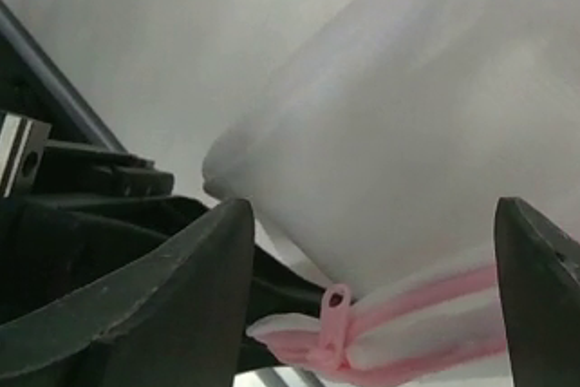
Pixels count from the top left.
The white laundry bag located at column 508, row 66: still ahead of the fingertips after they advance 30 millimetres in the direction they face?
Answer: yes
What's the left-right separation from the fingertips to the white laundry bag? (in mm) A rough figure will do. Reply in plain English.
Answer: 38 millimetres right.
